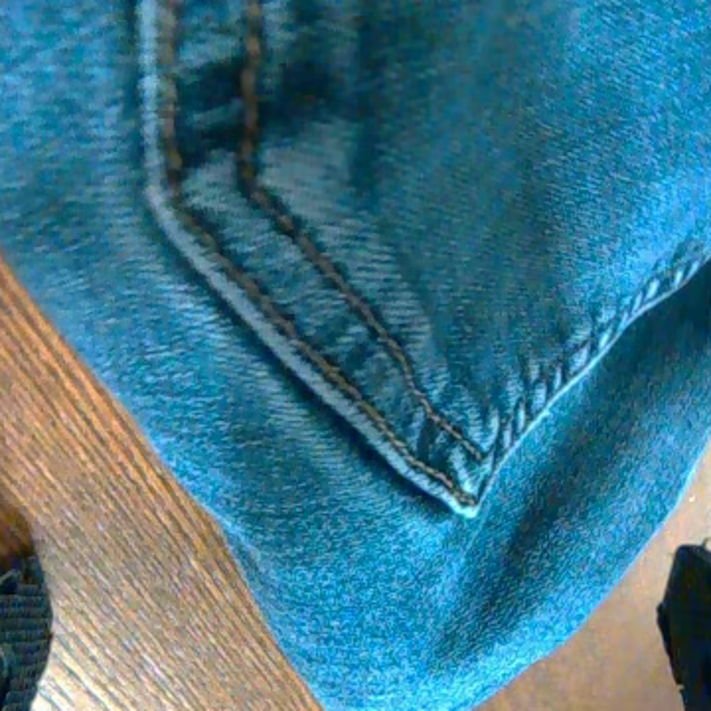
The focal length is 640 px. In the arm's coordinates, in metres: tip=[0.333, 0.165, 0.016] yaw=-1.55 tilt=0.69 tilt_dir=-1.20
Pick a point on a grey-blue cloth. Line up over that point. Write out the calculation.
Grey-blue cloth: pixel (508, 305)
Where the gripper would land: (353, 583)
Error right in the picture ≈ 0.025 m
Error up in the picture ≈ 0.040 m
Picture right, in the arm's axes = (cos(yaw), sin(yaw)) = (cos(-1.55), sin(-1.55)) = (0.021, -1.000)
Picture up, in the arm's axes = (-sin(yaw), cos(yaw)) = (1.000, 0.021)
Move = error right × picture right + error up × picture up = 0.025 × (0.021, -1.000) + 0.040 × (1.000, 0.021) = (0.041, -0.024) m
New position = tip + move = (0.333, 0.165) + (0.041, -0.024) = (0.374, 0.141) m
Length of the move = √(0.041² + (-0.024)²) = 0.048 m
Lined up before the move (within 0.02 m)? 0.048 ≥ 0.02, so no
